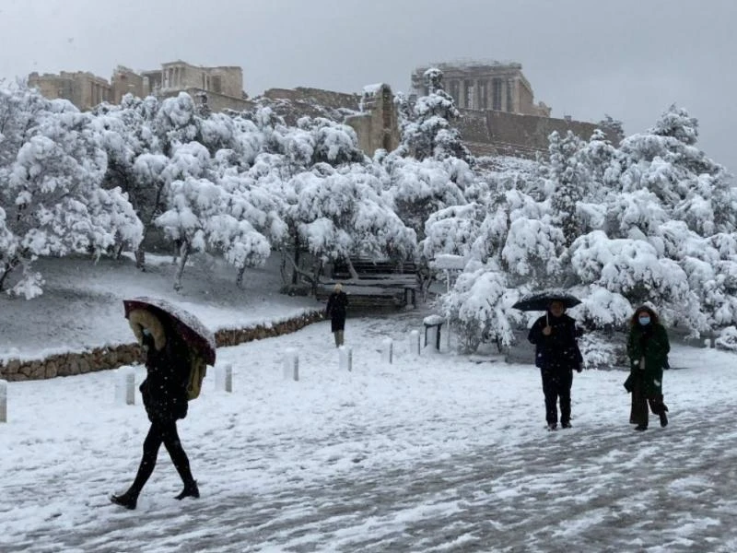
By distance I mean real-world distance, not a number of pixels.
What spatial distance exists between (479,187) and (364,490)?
32.2 meters

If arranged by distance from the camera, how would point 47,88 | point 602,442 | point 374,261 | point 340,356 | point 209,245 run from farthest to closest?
point 47,88
point 374,261
point 209,245
point 340,356
point 602,442

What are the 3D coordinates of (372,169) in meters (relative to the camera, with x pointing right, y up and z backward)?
(0.19, 4.81, -38.25)

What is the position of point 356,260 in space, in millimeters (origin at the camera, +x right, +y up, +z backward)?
(-553, 721, -38177)

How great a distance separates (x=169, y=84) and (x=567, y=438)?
75028 mm

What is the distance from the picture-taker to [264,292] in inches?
1270

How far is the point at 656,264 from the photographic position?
21441 mm

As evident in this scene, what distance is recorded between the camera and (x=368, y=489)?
24.4 feet

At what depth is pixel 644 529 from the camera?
5696 millimetres

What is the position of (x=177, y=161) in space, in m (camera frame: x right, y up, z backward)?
(-6.58, 3.95, -29.57)

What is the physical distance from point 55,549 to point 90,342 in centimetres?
1508

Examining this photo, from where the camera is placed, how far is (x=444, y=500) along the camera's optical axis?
6.80 m

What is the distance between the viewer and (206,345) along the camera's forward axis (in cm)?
674

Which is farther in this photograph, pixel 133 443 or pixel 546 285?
pixel 546 285

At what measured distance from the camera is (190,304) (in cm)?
2689

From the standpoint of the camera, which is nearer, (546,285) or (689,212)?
(546,285)

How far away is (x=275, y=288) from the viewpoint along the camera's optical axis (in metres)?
33.8

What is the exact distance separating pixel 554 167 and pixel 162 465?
18.7m

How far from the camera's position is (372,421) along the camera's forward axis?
12478mm

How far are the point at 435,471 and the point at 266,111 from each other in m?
35.8

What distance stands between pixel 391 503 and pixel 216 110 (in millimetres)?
59845

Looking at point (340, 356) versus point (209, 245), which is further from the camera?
point (209, 245)

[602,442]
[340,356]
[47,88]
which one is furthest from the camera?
[47,88]
